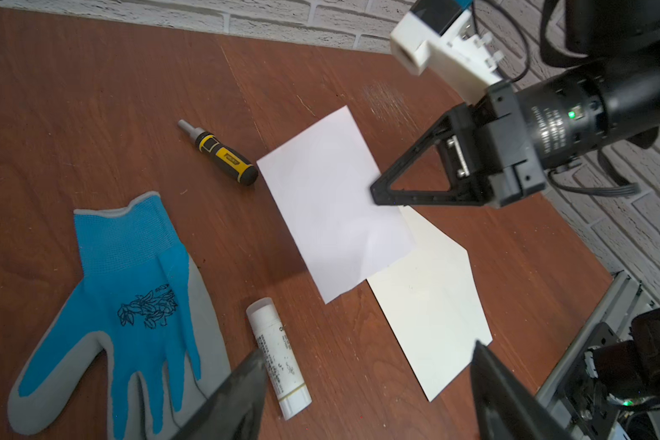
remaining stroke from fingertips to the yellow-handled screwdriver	27 centimetres
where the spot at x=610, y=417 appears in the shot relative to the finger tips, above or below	Below
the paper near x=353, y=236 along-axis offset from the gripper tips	13 centimetres
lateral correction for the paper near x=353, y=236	Left
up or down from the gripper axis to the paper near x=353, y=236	Down
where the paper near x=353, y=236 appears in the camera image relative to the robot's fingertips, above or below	Above
